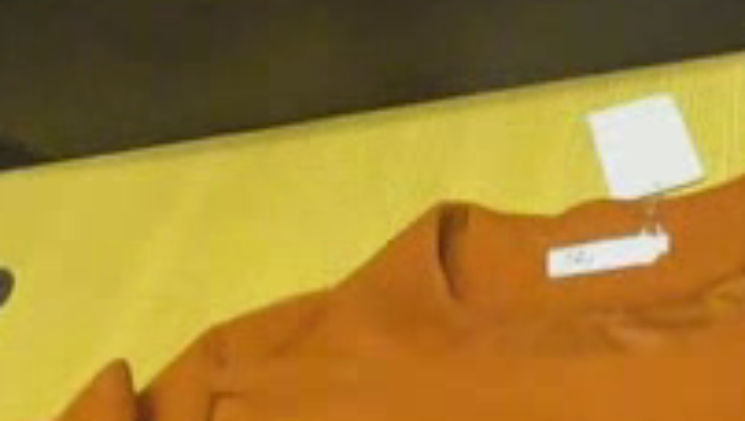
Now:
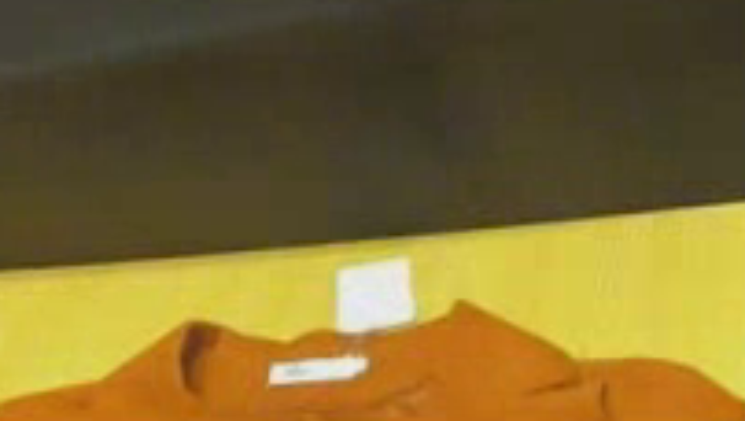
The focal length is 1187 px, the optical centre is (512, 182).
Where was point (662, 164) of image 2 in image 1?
out of view
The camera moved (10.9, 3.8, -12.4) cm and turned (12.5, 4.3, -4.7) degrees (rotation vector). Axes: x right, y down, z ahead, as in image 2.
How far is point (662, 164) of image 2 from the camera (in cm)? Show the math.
In image 1: out of view, so can't triangulate
Estimated depth ≈ 73.8 cm
